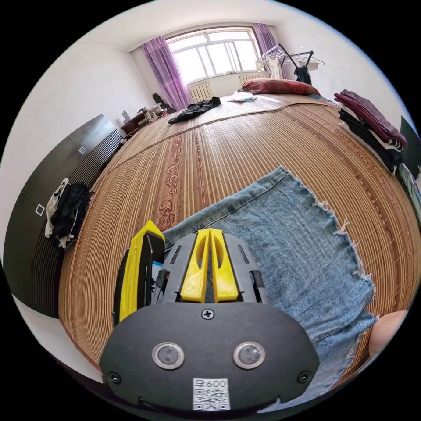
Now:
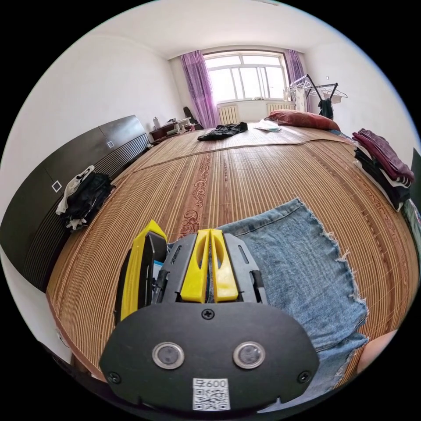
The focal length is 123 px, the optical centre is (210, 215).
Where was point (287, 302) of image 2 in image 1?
[283, 290]
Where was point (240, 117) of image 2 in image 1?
[213, 93]
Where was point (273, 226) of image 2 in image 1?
[257, 203]
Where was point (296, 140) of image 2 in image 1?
[273, 106]
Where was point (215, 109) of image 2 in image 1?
[186, 90]
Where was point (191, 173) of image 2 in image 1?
[163, 160]
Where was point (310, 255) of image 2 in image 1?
[304, 231]
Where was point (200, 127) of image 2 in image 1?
[172, 110]
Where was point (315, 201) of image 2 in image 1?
[301, 167]
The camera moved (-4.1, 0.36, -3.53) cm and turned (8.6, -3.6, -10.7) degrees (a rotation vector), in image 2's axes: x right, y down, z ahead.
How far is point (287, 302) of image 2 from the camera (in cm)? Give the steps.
In image 1: (283, 290)
Lens distortion: too large to triangulate
Depth ≈ 16.0 cm
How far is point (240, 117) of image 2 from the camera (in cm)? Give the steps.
In image 1: (213, 93)
Lens distortion: too large to triangulate
Depth ≈ 322.7 cm
